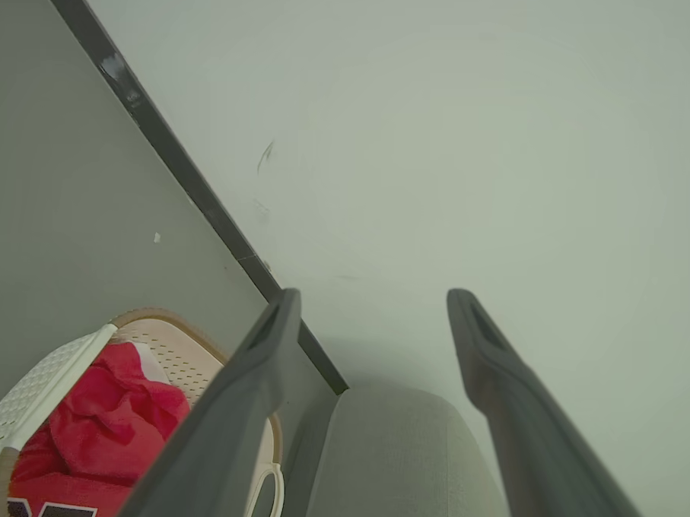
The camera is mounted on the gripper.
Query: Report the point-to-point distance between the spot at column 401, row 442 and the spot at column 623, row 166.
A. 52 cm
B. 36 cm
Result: A
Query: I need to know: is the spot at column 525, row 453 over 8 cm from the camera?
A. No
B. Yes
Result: A
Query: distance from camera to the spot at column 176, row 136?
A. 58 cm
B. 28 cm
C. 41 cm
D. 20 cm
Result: A
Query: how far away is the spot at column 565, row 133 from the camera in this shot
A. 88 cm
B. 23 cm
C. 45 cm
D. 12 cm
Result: C
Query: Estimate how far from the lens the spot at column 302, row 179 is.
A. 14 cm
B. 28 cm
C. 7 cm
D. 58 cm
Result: D
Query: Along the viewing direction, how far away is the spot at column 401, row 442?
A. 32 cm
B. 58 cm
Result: B
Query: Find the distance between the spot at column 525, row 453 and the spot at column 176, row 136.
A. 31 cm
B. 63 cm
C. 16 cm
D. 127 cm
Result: B
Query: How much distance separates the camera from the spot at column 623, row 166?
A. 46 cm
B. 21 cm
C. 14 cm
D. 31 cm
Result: A
